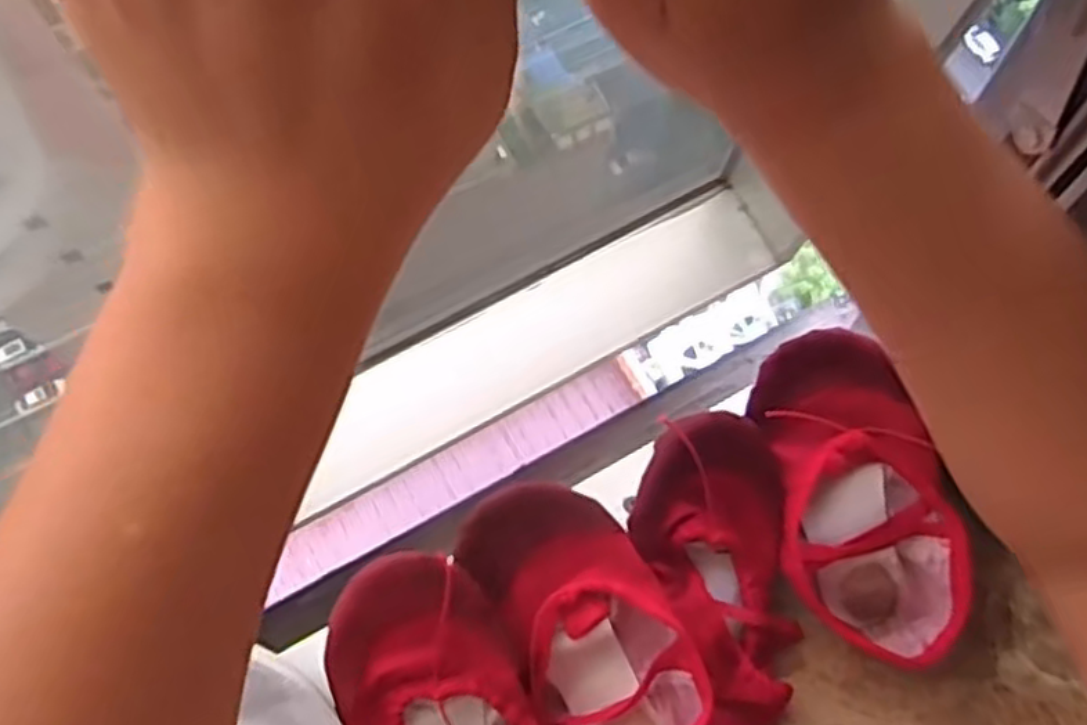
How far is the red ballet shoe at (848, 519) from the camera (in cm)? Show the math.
Edges: (790, 339), (920, 669)
Physical span parallel to the image plane ≈ 17.5 cm
Apparent span = √((920 − 790)² + (669 − 339)²) = 355 px
Focal length ≈ 910 px
Depth = focal length × physical span / apparent span = 910 × 17.5 / 355 = 44.9 cm
